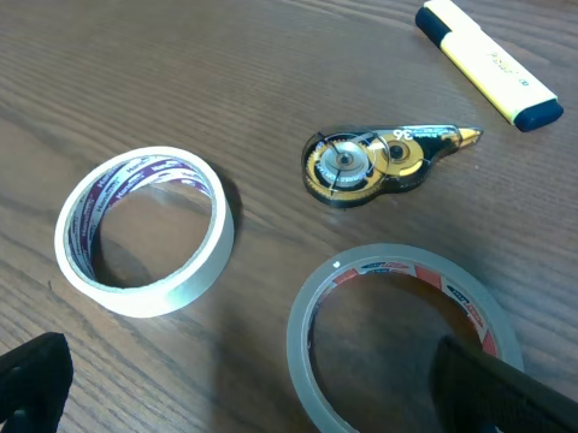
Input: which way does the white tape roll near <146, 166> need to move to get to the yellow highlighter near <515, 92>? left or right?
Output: right
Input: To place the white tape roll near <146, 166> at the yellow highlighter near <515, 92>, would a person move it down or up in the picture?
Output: up
